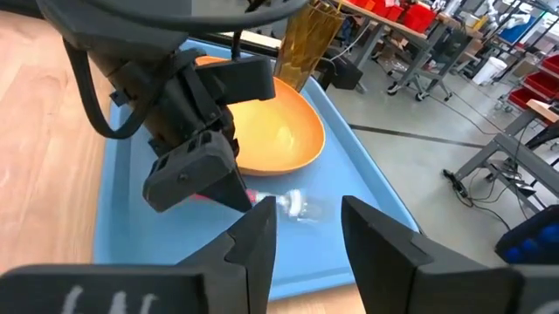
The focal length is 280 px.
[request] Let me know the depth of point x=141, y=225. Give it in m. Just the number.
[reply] 0.248
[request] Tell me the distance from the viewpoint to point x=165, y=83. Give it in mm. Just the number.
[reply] 196
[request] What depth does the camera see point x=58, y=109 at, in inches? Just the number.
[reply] 12.0
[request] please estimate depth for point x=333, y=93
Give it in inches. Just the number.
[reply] 109.6
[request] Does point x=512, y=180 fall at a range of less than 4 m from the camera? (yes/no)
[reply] Yes.
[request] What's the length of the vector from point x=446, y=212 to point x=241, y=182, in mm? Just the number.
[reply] 2219
